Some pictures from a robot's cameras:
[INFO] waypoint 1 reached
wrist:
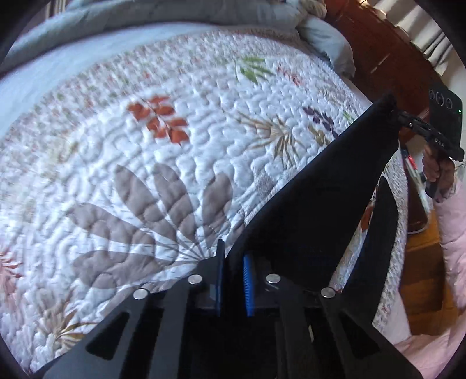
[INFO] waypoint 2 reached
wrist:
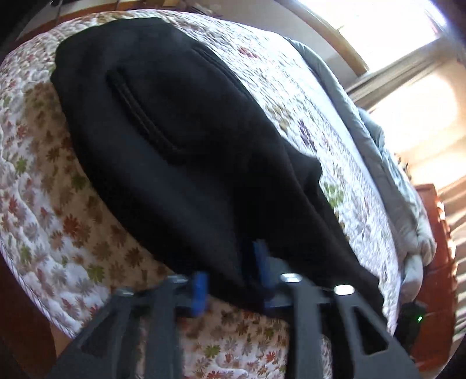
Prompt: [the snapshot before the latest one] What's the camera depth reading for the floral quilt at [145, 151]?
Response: 0.159 m

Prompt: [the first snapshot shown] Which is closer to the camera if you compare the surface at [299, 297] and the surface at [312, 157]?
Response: the surface at [299, 297]

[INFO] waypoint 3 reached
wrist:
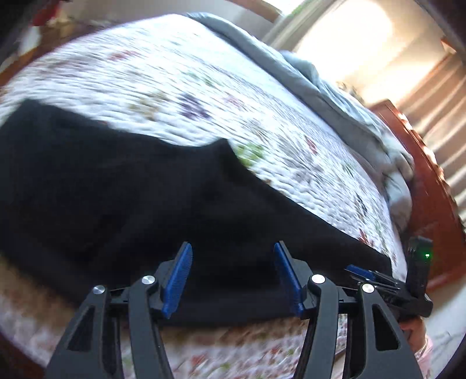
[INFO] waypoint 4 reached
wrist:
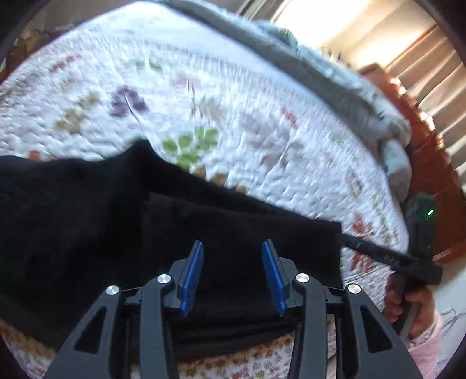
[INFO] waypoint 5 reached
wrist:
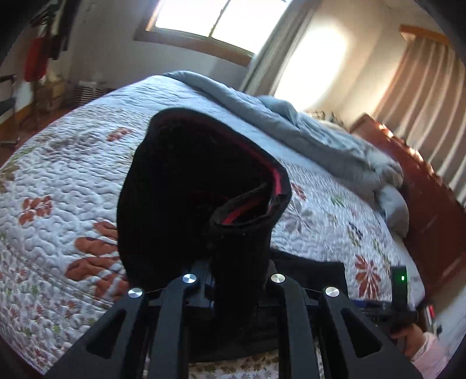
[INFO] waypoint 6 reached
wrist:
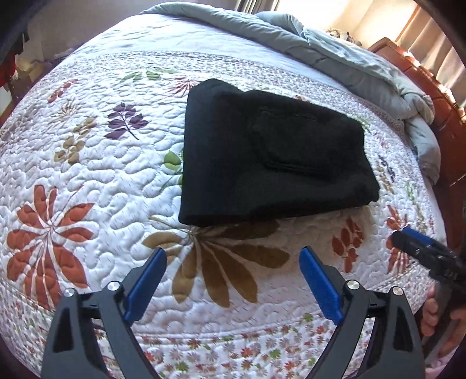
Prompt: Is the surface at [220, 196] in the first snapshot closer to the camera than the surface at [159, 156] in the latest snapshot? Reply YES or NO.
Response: YES

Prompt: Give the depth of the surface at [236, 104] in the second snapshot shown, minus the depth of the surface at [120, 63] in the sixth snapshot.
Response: -0.166 m

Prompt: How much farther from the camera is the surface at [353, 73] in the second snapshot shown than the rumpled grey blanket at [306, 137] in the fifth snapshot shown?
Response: 0.252 m

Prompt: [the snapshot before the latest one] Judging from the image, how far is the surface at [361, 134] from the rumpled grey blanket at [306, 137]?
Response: 1.055 m

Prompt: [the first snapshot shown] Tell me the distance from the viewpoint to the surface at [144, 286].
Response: 0.114 m

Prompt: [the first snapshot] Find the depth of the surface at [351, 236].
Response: 0.188 m

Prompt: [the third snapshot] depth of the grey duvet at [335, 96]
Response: 0.790 m

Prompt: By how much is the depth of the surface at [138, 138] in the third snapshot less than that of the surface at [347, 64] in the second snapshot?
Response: 1.008 m

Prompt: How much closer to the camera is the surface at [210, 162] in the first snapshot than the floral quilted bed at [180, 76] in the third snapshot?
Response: 0.150 m

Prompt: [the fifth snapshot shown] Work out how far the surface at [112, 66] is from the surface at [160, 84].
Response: 1.168 m

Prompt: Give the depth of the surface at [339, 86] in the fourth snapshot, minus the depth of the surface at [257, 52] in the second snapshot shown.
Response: 0.203 m

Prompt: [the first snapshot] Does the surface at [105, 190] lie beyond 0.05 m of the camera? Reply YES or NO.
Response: YES

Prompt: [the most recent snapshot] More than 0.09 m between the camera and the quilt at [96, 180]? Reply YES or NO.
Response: YES

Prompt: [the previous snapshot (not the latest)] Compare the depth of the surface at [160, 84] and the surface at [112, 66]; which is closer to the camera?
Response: the surface at [160, 84]

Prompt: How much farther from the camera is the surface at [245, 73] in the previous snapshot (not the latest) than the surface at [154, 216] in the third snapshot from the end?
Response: 1.472 m

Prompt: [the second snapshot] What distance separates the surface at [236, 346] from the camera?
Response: 0.109 m

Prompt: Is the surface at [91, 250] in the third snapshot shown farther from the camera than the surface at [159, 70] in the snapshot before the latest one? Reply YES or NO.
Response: NO

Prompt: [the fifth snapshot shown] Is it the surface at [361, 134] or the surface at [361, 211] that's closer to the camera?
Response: the surface at [361, 211]

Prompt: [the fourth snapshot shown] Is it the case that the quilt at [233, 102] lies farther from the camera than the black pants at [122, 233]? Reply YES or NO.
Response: YES

